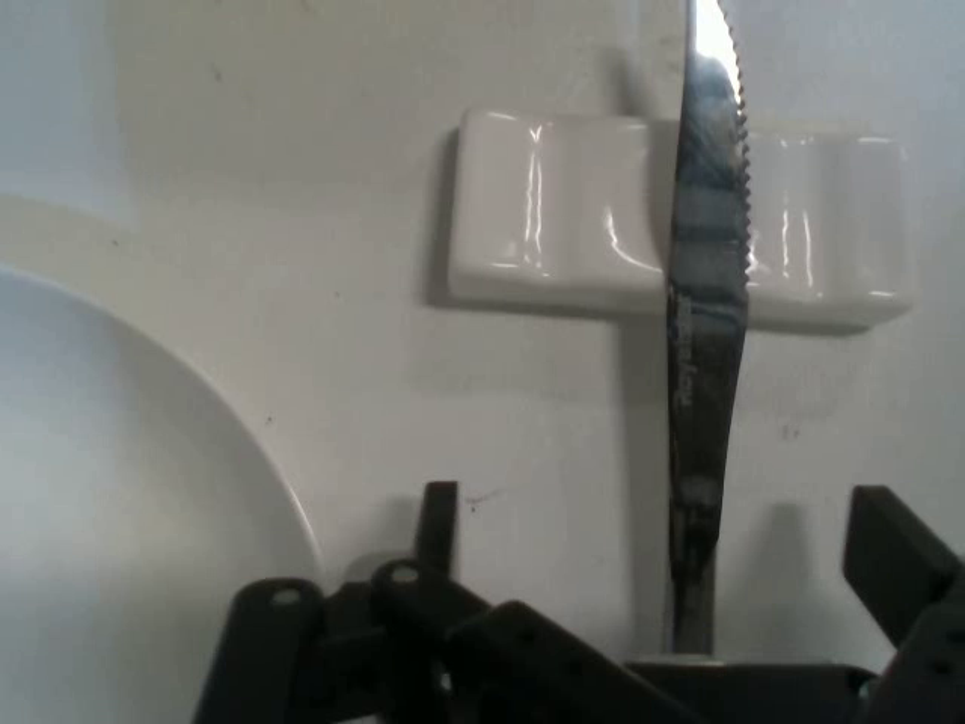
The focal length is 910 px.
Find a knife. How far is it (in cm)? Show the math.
Pixel: (712, 196)
Edge pixels: (666, 325), (745, 327)
Size in pixels = sqrt((745 - 666)^2 + (327 - 325)^2) = 79 px
Actual size ≈ 1.6 cm
Distance = focal length * actual size / size in pixels = 910 * 1.6 / 79 = 18.4 cm
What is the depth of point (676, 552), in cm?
19.6
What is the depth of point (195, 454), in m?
0.197
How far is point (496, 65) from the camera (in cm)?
22.3
